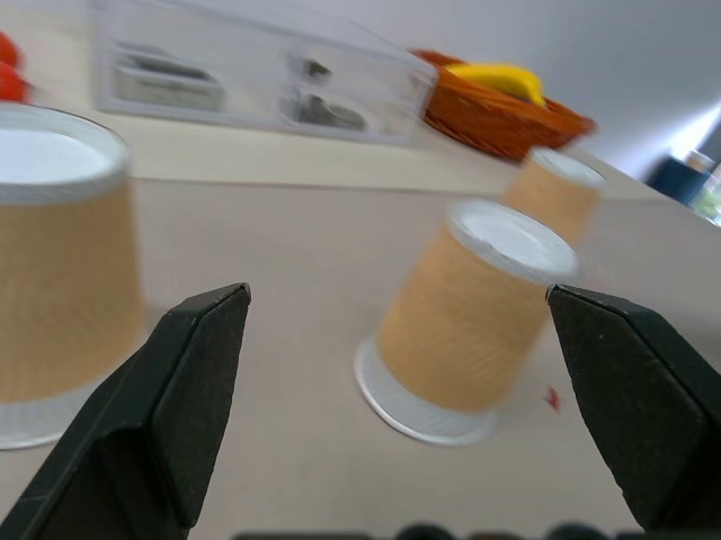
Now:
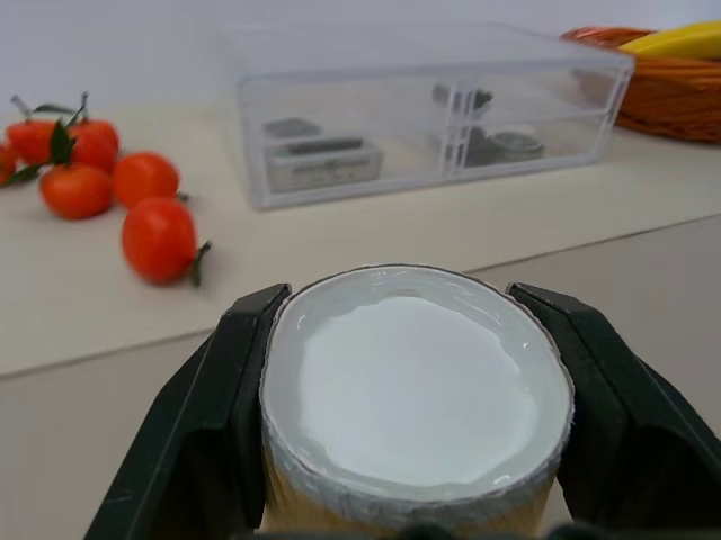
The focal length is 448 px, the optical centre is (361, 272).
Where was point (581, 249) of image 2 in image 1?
[364, 191]
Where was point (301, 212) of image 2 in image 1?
[141, 121]
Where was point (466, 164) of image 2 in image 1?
[300, 120]
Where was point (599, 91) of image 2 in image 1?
[411, 89]
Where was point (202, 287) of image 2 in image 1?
hidden
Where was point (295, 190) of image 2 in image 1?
[138, 101]
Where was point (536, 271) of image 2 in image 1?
[323, 195]
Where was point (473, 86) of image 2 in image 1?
[308, 53]
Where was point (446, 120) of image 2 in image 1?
[282, 76]
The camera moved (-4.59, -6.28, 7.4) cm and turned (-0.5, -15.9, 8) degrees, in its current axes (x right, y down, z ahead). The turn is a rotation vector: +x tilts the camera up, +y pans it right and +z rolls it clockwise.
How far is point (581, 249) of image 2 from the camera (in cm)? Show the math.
Same point in image 1: (364, 191)
Lens distortion: small
Without the rotation = (364, 191) rotated by (0.5, 15.9, -8) degrees = (479, 175)
Shift in x = 479 - 581 = -102 px
Pixels from centre = 479 - 361 = 118 px
Depth = (focal length * move right - pixels from centre * move ahead) / shift = (448 * (-4.59) - 118 * 7.4) / (-102) = (-2056.32 - 873.2) / (-102) = -2929.52 / (-102) = 28.7 cm
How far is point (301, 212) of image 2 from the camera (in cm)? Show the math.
Same point in image 1: (141, 121)
Lens distortion: small
Without the rotation = (141, 121) rotated by (0.5, 15.9, -8) degrees = (262, 152)
Shift in y = 152 - 212 = -60 px
Pixels from centre = 152 - 272 = -120 px
Depth = (focal length * move down - pixels from centre * move ahead) / shift = (448 * (-6.28) - (-120) * 7.4) / (-60) = (-2813.44 - (-888)) / (-60) = -1925.44 / (-60) = 32.1 cm
